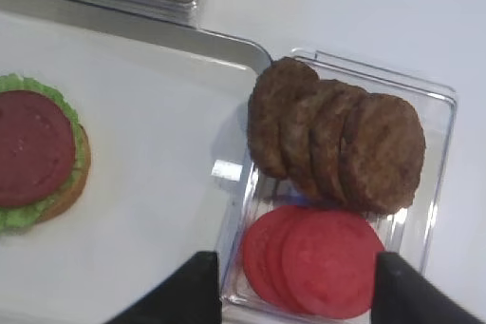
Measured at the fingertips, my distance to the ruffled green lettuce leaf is 28.4 cm.
